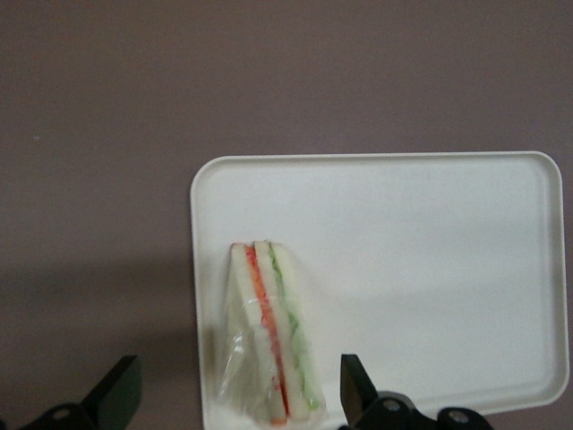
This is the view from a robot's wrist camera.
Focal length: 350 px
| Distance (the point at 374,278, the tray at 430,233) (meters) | 0.072 |
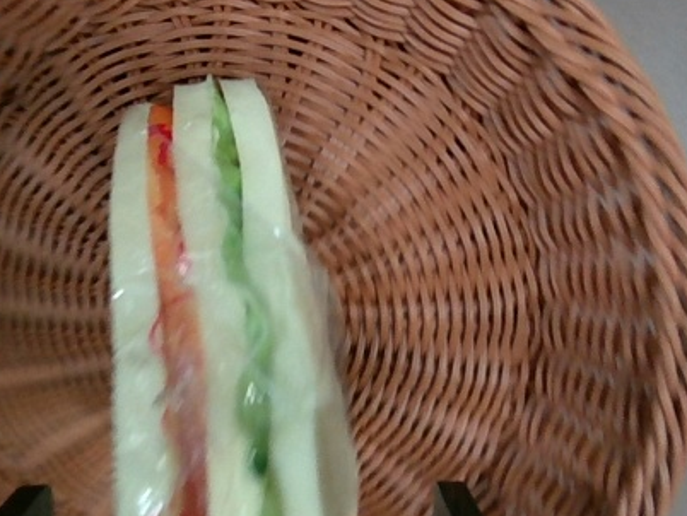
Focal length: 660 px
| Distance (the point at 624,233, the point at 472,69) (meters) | 0.069 |
